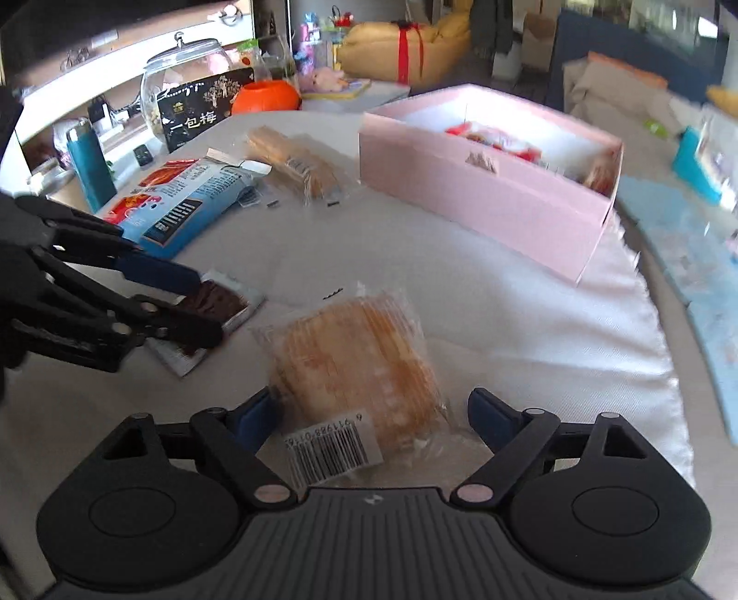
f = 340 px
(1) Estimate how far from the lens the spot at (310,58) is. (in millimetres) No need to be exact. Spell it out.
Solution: two thousand five hundred fifteen millimetres
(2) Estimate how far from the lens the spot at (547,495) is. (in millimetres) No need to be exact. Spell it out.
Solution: fifty-one millimetres
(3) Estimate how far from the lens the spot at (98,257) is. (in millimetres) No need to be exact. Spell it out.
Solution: one hundred forty-seven millimetres
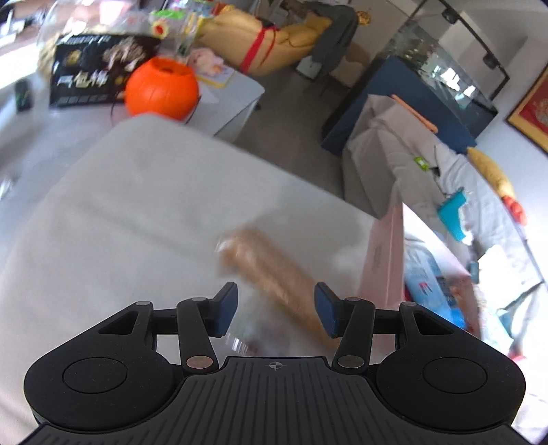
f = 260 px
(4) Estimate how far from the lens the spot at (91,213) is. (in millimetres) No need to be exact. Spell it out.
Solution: one hundred seventy-three millimetres
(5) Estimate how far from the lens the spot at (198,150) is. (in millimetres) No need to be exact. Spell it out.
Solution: two hundred eighty-seven millimetres
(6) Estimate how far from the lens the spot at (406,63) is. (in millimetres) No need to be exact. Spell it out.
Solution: one thousand three hundred ninety-five millimetres
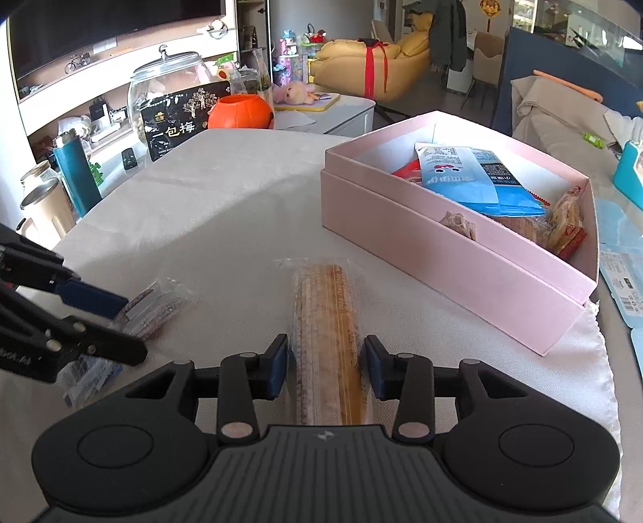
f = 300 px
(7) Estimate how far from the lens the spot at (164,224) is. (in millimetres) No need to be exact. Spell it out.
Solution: two hundred fifty-four millimetres
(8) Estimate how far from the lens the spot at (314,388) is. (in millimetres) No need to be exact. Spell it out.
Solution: one hundred twelve millimetres
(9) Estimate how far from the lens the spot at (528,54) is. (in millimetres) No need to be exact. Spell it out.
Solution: one thousand five millimetres
